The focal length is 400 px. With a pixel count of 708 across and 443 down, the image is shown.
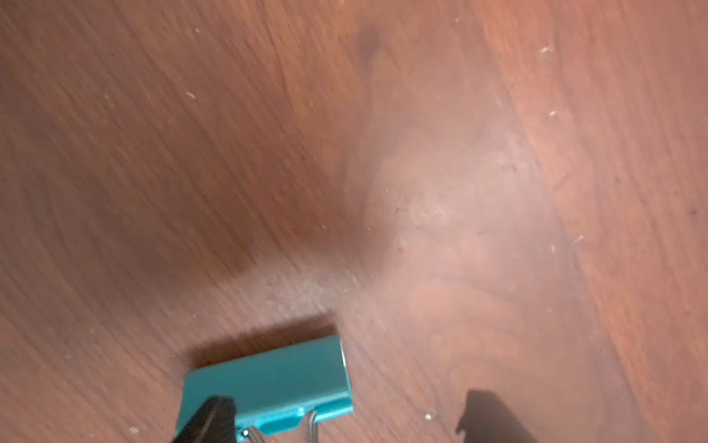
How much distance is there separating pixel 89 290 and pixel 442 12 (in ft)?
0.44

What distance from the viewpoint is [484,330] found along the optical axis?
0.499 feet

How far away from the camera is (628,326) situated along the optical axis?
16.0 centimetres

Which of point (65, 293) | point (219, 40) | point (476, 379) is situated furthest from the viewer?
point (476, 379)

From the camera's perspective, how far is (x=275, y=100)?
0.12 metres

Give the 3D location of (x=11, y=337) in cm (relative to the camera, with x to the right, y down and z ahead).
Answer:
(-10.7, 3.3, 13.1)

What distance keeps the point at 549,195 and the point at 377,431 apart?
0.335 feet

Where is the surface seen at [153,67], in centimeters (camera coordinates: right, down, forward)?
(-5.5, -4.0, 10.9)

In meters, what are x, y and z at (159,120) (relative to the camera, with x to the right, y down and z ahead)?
(-0.056, -0.027, 0.114)

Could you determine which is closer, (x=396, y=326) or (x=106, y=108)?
(x=106, y=108)

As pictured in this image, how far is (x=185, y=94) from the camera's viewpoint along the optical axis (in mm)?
112

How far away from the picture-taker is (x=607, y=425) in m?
0.18

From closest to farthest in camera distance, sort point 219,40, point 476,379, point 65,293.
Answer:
1. point 219,40
2. point 65,293
3. point 476,379

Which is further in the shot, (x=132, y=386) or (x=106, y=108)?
(x=132, y=386)

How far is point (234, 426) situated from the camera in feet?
0.28

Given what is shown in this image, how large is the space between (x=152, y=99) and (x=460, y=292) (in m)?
0.11

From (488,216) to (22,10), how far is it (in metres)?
0.14

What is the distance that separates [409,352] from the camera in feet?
0.49

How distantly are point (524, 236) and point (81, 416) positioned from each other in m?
0.16

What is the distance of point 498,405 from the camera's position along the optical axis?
88 mm

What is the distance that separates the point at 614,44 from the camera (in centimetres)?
12.1
